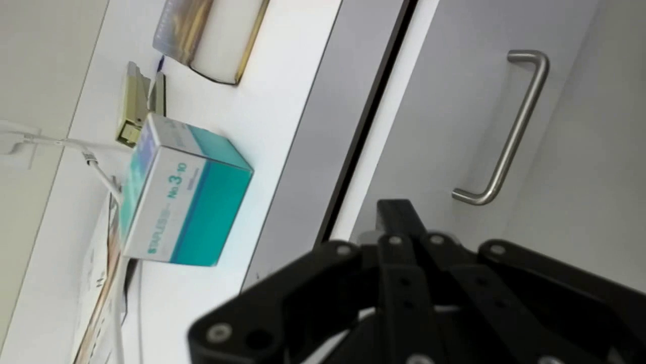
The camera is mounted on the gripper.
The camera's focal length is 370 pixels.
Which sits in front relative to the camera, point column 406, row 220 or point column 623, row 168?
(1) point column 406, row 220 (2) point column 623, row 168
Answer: 1
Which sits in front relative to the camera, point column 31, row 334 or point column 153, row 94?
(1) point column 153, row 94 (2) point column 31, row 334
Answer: 1
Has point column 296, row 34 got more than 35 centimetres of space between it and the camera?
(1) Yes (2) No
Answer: 2
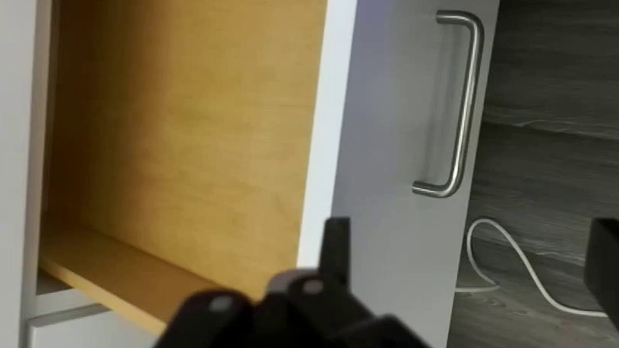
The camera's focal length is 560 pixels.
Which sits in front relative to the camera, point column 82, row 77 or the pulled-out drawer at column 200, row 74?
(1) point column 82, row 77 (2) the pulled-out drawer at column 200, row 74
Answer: 2
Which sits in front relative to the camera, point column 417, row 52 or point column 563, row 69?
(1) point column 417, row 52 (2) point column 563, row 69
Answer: 1
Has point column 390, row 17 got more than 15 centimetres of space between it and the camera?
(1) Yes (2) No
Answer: 1
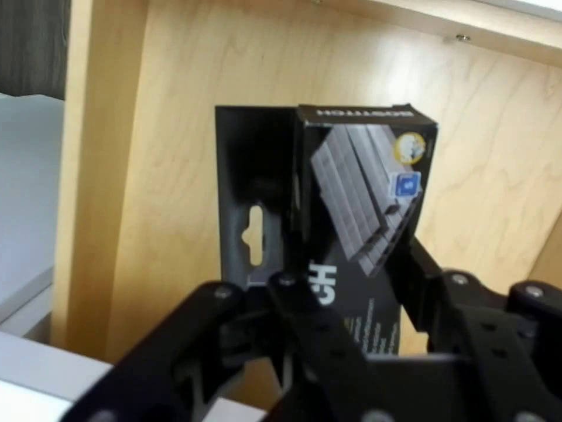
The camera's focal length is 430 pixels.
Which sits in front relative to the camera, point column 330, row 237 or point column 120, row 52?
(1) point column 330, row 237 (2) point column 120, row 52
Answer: 1
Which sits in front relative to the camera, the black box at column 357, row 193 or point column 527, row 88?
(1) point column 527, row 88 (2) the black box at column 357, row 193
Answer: 2
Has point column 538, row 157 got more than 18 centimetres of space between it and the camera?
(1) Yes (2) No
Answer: 1
